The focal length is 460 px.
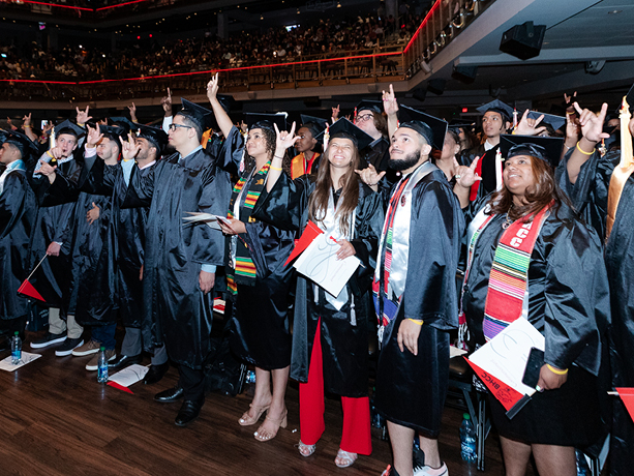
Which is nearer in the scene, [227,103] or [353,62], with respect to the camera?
[227,103]

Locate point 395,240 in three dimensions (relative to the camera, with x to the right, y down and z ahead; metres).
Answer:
(0.38, 0.01, 2.25)

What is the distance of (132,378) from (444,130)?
3.10 meters

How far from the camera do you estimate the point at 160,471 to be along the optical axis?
261cm

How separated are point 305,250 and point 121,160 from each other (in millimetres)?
2361

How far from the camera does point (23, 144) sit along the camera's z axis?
443 cm

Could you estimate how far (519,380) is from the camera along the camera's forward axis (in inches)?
76.1

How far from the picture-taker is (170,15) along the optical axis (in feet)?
76.6

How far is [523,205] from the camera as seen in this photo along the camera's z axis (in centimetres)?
207

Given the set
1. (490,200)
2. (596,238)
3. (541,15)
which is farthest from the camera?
(541,15)

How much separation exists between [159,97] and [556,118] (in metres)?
16.9

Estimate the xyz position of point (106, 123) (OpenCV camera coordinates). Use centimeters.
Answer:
(-220, -119, 470)

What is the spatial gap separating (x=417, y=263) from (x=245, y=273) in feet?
3.72

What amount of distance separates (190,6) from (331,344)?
959 inches

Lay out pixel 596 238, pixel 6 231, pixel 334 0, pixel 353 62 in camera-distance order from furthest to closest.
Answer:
pixel 334 0 → pixel 353 62 → pixel 6 231 → pixel 596 238

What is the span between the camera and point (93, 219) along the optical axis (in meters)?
3.95

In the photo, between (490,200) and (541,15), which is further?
(541,15)

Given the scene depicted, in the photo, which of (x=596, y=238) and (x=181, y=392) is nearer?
(x=596, y=238)

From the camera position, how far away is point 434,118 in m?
2.37

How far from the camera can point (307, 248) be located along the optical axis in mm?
2396

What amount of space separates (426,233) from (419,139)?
54cm

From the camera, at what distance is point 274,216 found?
261cm

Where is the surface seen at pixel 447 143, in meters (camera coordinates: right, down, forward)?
(1.07, -0.78, 3.82)
